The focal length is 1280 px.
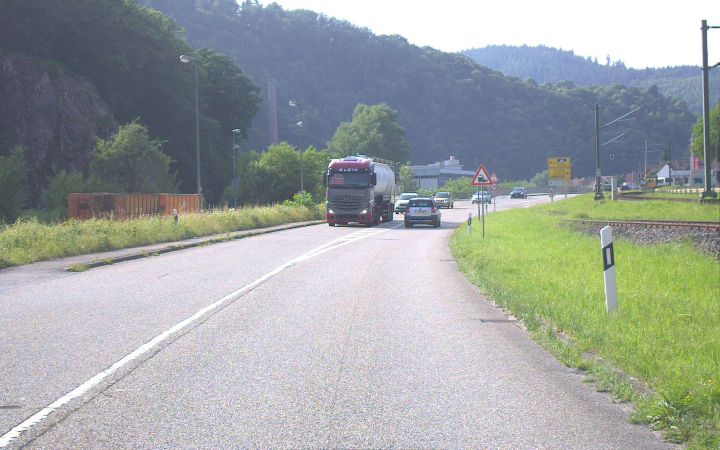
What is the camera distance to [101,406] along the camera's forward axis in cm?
952

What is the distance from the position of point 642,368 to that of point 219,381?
3560mm

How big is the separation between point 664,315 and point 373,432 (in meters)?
6.16

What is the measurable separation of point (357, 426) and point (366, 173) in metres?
63.8

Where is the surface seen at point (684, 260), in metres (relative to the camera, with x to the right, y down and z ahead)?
(6.01, 0.72, 23.59)

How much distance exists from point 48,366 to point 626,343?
537 cm

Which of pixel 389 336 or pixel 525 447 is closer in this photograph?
pixel 525 447

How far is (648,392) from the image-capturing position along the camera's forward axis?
32.5ft

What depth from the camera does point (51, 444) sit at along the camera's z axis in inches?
320

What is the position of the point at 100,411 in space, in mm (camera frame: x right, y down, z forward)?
(-1884, 1394, 9427)

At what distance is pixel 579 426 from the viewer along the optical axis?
28.7 ft

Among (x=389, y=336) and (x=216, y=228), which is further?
(x=216, y=228)

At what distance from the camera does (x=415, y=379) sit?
1125cm

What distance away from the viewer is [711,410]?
8403 mm

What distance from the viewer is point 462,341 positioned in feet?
46.6

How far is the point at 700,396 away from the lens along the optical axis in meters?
8.64

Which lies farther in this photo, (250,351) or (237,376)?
(250,351)

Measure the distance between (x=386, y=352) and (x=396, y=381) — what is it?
205cm

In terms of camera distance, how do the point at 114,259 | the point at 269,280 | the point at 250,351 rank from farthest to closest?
the point at 114,259 → the point at 269,280 → the point at 250,351

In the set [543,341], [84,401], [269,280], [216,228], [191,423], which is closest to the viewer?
[191,423]

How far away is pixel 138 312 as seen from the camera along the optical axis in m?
17.5

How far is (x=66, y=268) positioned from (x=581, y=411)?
62.7 feet

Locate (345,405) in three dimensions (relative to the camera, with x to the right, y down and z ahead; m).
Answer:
(-0.10, 1.39, 9.71)
